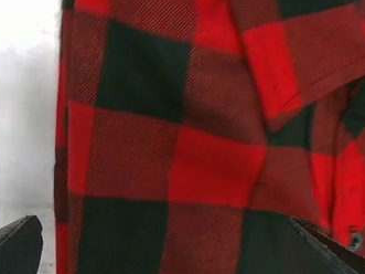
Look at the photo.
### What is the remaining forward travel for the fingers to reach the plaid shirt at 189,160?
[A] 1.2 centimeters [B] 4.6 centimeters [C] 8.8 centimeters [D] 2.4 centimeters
B

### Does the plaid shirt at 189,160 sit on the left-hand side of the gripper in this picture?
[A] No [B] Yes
A

